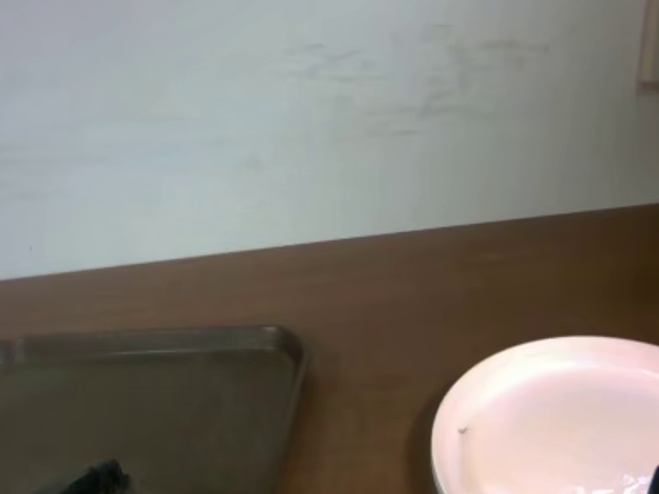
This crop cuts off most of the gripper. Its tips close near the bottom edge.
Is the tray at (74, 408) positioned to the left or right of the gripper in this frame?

left

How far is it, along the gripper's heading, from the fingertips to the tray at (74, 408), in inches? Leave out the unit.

9.8

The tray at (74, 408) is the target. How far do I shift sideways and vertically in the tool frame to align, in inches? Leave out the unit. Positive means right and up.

(-9.0, -6.7)

